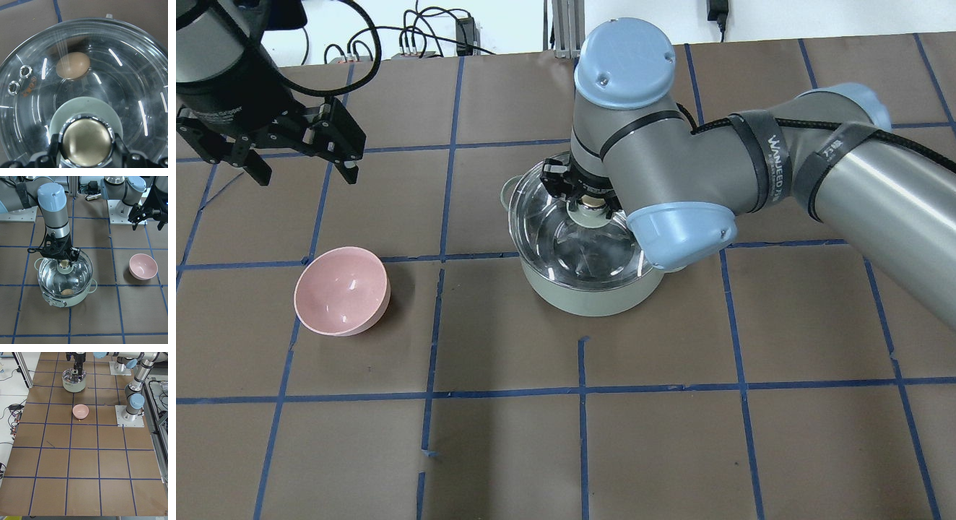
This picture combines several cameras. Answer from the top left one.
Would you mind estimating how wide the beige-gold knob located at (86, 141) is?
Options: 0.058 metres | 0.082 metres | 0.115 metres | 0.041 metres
0.041 metres
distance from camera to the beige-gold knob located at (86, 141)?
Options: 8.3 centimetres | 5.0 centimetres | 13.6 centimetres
13.6 centimetres
